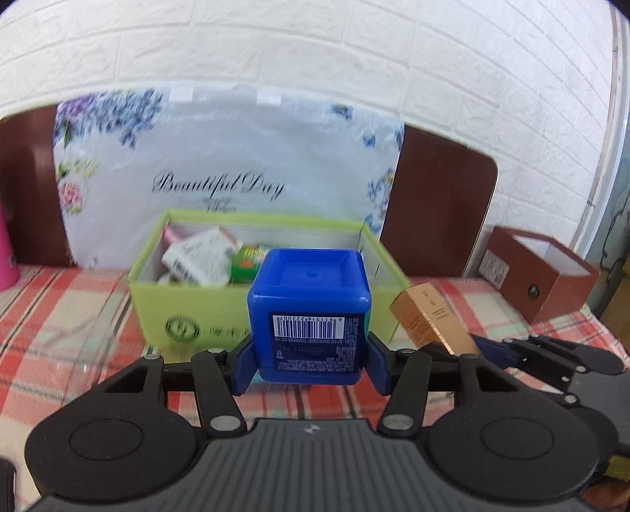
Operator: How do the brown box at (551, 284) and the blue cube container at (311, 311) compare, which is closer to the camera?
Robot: the blue cube container
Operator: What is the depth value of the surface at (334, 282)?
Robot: approximately 0.12 m
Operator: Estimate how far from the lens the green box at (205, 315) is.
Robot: approximately 0.25 m
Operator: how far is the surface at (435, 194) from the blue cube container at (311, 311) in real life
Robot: approximately 0.38 m
